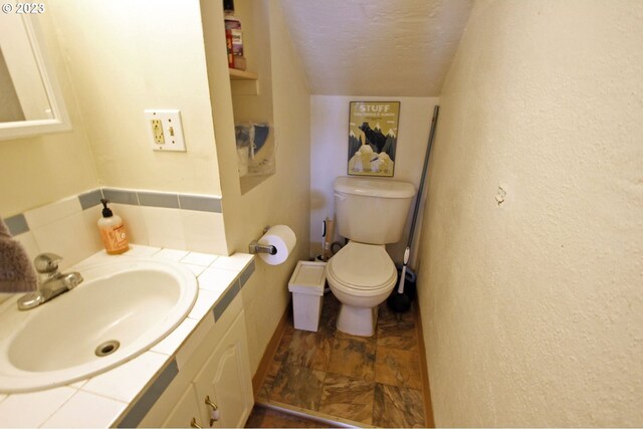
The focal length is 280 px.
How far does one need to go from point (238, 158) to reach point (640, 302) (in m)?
1.12

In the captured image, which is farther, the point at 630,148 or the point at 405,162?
the point at 405,162

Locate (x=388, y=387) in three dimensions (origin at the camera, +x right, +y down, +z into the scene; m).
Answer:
(0.33, 0.85, 1.38)

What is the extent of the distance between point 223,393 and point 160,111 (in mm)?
890

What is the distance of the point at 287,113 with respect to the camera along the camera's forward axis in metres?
1.44

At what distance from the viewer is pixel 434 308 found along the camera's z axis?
1.33 metres

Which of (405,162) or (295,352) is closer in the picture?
(295,352)

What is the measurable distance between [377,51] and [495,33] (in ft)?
2.13

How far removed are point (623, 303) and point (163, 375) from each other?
78cm

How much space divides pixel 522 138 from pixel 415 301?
57.7 inches

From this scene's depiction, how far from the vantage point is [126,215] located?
0.98 meters

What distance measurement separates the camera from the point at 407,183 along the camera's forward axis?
5.95 ft

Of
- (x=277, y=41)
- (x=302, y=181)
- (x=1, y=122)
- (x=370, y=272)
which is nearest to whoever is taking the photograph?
(x=1, y=122)

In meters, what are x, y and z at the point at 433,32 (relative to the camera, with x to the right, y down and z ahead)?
(0.49, -0.80, 1.24)

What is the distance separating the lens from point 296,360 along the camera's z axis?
1510 millimetres

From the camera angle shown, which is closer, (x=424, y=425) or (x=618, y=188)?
(x=618, y=188)

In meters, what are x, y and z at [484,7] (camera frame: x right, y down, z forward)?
(0.57, -0.72, 0.98)

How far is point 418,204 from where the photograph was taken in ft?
6.18

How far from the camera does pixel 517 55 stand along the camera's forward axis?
0.69 meters

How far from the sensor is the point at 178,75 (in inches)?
30.4

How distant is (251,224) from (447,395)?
3.16 ft

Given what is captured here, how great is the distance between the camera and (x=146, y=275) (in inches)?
33.7

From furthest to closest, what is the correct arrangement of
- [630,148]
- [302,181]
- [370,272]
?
[302,181] → [370,272] → [630,148]
